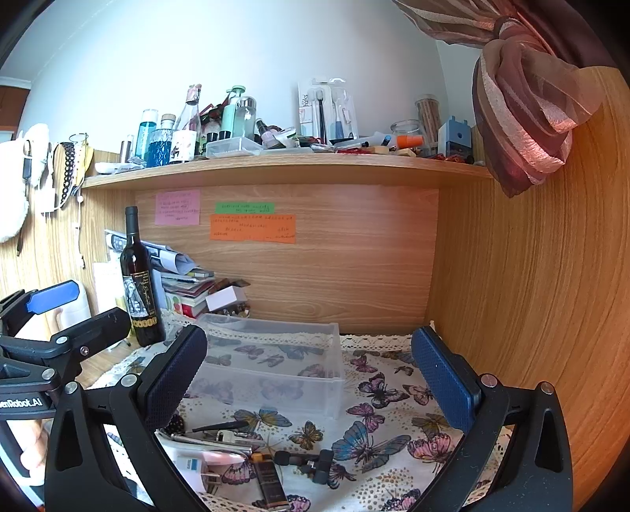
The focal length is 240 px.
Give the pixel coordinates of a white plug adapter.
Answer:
(193, 471)

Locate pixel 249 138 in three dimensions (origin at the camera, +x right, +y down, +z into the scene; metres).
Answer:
(-0.109, -0.227, 0.399)

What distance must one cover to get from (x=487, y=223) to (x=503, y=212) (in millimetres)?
44

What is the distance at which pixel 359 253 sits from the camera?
519 mm

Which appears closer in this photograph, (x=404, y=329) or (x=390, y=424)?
(x=390, y=424)

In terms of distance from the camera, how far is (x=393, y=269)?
0.516 metres

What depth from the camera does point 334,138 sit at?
0.442 meters

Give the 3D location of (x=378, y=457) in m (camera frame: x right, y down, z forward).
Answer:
(0.079, 0.222, 0.201)

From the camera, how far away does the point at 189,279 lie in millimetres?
464

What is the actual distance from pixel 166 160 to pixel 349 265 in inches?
16.71

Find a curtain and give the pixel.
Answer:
(523,110)

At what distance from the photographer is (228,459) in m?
0.188

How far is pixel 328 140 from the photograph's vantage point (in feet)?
1.444

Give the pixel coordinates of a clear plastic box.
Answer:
(271, 366)

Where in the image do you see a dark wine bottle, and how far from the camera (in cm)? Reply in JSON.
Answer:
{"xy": [140, 283], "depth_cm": 38.8}

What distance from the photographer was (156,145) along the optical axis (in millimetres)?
338

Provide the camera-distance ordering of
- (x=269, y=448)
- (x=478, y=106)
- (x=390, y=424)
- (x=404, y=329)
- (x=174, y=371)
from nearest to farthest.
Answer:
(x=174, y=371), (x=478, y=106), (x=269, y=448), (x=390, y=424), (x=404, y=329)

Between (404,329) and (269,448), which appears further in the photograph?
(404,329)

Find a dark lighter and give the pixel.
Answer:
(269, 480)

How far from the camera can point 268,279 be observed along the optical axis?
552 millimetres

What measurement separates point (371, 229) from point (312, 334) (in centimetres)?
25.4

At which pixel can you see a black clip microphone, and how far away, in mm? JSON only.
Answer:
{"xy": [310, 462], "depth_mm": 195}

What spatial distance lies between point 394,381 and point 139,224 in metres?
0.718
